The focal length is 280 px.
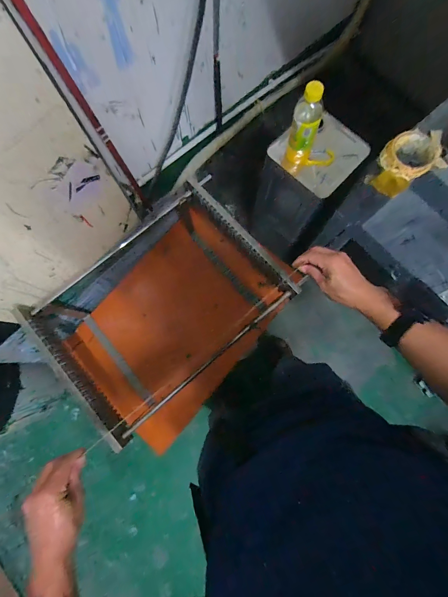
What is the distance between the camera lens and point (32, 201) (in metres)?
0.52

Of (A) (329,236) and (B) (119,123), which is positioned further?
(B) (119,123)

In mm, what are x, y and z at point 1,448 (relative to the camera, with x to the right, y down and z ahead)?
(-1005, 676, 1248)

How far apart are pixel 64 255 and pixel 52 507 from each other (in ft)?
1.73

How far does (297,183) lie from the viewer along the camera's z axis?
838 millimetres

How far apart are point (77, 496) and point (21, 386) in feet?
2.61

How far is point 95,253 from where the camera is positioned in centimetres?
78.3

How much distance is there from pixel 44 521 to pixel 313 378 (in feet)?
1.79

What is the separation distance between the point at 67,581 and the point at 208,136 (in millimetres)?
1515

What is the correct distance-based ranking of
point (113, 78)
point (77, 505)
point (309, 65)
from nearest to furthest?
point (77, 505), point (113, 78), point (309, 65)

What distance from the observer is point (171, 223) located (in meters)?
0.96

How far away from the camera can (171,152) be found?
4.192 feet

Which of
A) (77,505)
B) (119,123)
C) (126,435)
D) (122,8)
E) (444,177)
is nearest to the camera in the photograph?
(77,505)

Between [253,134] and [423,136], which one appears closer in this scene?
[423,136]

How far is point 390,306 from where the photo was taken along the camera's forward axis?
40.8 cm

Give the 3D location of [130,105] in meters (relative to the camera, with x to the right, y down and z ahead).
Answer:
(-0.334, -0.687, 0.985)

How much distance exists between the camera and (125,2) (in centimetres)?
74.0

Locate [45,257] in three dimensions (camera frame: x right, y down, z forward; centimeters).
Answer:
(-41.1, -9.5, 63.5)

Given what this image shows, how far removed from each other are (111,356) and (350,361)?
1.04 m

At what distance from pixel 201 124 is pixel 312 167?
2.349ft

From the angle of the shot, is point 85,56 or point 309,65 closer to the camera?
point 85,56

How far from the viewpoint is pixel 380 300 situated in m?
0.41

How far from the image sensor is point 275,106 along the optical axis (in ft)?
4.71
